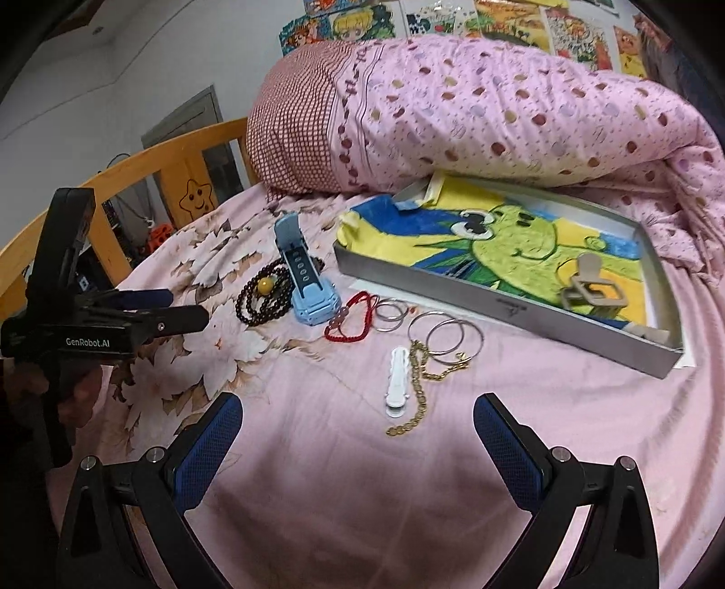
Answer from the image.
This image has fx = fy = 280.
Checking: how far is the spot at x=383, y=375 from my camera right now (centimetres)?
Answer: 18.9
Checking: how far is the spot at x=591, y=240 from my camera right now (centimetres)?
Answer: 25.4
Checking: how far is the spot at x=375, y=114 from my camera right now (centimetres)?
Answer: 31.9
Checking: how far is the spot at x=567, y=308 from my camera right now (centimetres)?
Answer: 17.9
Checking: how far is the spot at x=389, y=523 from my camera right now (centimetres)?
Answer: 11.3
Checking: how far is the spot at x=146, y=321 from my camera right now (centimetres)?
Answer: 12.9
